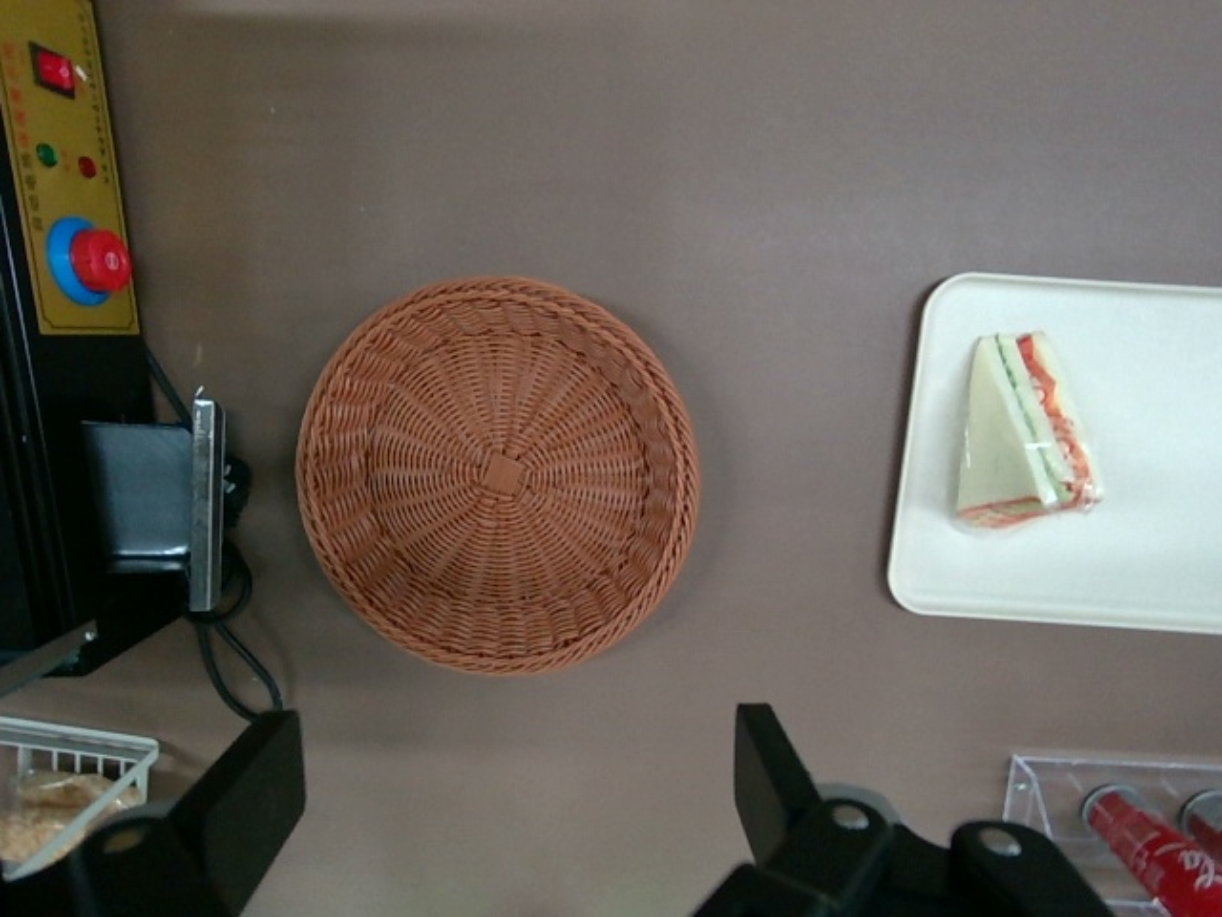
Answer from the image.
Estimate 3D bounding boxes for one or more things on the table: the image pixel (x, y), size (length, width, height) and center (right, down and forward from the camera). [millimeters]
1. round wicker basket: [497, 474], [286, 284, 58], [-81, 15, 563] mm

